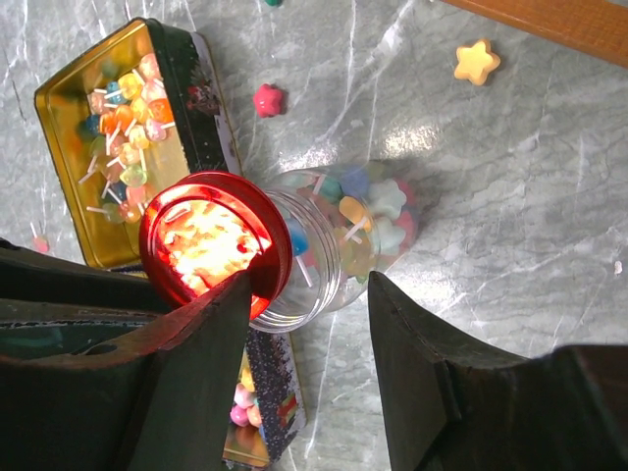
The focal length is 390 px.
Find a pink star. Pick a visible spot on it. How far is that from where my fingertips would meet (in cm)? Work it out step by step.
Where the fingertips would meet: at (307, 281), depth ≈ 14.9 cm
Pink star: at (269, 97), depth ≈ 27.8 cm
Ahead = object depth − fingertip depth = 27.8 − 14.9 = 12.9 cm
Right of the fingertips ≈ -3.2 cm
Down from the fingertips ≈ -11.7 cm
Straight-line distance = √(ahead² + right² + down²) = √(12.9² + (-3.2)² + (-11.7)²) = 17.7 cm
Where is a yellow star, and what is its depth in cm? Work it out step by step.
Pixel: (476, 59)
Opposite edges: (458, 60), (498, 63)
Apparent size = √((498 − 458)² + (63 − 60)²) = 40 px
Physical size ≈ 2.1 cm
Distance from the camera = focal length × physical size ÷ apparent size = 390 × 2.1 ÷ 40 = 20.5 cm
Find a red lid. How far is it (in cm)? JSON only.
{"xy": [212, 226], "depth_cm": 14.4}
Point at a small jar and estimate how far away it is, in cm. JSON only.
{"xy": [308, 235], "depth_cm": 16.3}
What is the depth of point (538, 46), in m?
0.205
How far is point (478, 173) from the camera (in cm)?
23.3
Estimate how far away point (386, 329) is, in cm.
10.6
